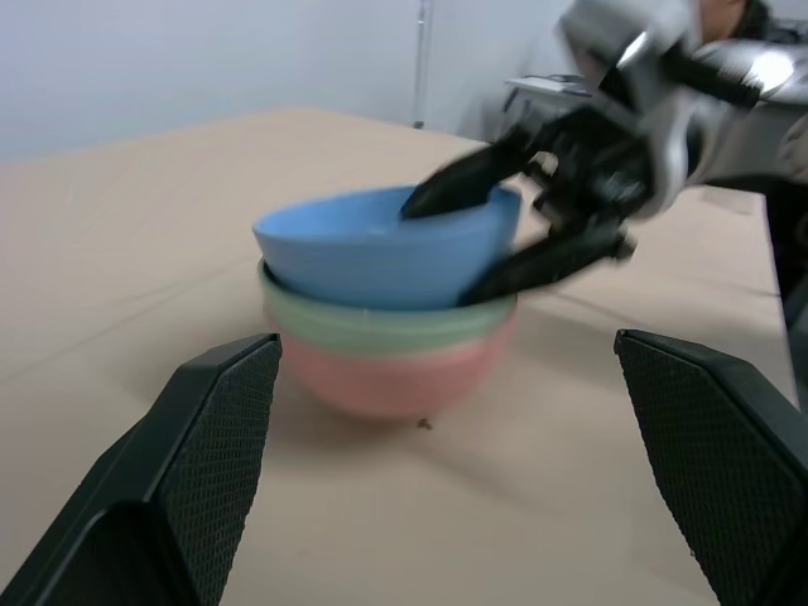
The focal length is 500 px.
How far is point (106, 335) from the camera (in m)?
0.32
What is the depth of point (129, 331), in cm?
32.6
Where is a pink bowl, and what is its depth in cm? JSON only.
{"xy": [410, 385], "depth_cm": 21.2}
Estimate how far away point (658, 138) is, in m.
0.21
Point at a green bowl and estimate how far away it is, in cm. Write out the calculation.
Position in the image: (332, 327)
Edges: (266, 301), (489, 333)
Span in the image = √((489 - 266)² + (333 - 301)²) = 225 px
Physical span ≈ 9.9 cm
Depth = focal length × physical span / span in the image = 500 × 9.9 / 225 = 22.0 cm
